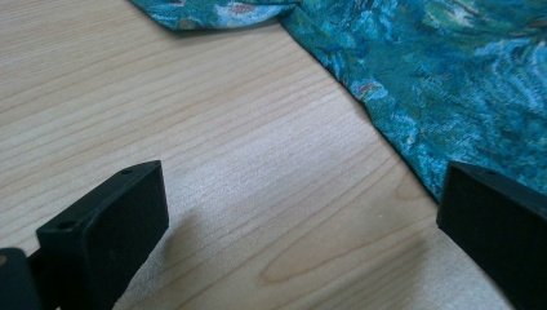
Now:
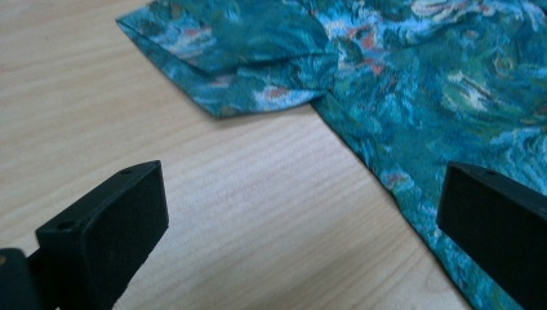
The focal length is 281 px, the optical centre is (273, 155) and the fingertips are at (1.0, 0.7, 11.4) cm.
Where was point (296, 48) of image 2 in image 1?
out of view
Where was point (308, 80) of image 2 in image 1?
out of view
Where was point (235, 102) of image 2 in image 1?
[194, 15]
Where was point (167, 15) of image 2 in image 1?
out of view
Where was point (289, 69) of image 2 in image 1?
out of view
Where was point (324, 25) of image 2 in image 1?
out of view
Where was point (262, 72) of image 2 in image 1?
out of view
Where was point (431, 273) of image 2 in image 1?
[403, 181]
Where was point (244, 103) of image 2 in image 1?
[205, 17]
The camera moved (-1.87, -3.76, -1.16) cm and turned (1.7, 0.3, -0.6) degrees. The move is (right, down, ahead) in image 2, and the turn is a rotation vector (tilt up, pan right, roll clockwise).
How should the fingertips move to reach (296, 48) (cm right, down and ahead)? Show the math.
Same point in image 1: out of view, so can't triangulate
Estimated depth: about 17.7 cm
Right of the camera = (x - centre x) * depth / focal length = (296 - 273) * 17.7 / 281 = 1.4 cm
Down from the camera = (y - centre y) * depth / focal length = (48 - 155) * 17.7 / 281 = -6.7 cm
Offset = (right, down, depth) - fingertips = (1.4, -6.7, 17.7) - (1.0, 0.7, 11.4) = (0.4, -7.4, 6.3) cm
Is that point where the fingertips would close? no
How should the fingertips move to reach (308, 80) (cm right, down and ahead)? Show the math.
Same point in image 1: out of view, so can't triangulate
Estimated depth: about 16.6 cm
Right of the camera = (x - centre x) * depth / focal length = (308 - 273) * 16.6 / 281 = 2.1 cm
Down from the camera = (y - centre y) * depth / focal length = (80 - 155) * 16.6 / 281 = -4.4 cm
Offset = (right, down, depth) - fingertips = (2.1, -4.4, 16.6) - (1.0, 0.7, 11.4) = (1.1, -5.1, 5.2) cm
Is that point where the fingertips would close? no
